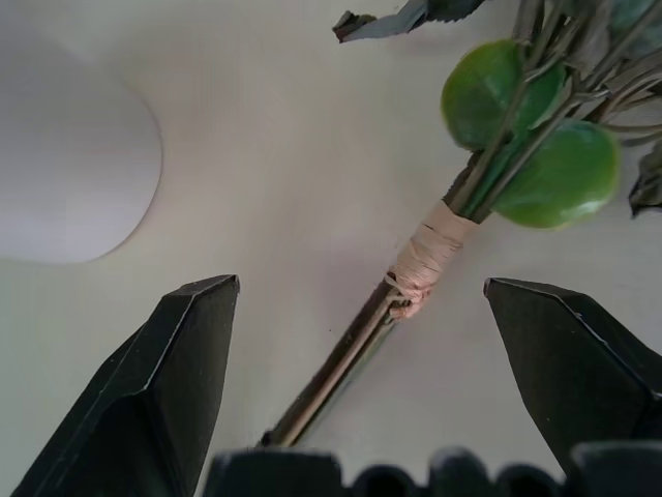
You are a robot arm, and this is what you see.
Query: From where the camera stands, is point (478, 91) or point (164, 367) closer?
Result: Point (164, 367).
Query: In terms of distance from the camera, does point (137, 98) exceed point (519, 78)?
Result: Yes.
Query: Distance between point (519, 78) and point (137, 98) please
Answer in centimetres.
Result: 13.5 cm.
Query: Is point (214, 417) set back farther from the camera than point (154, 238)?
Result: No.
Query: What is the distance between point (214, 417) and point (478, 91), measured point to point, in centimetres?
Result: 9.4 cm.
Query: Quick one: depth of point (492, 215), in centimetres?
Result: 11.1 cm.
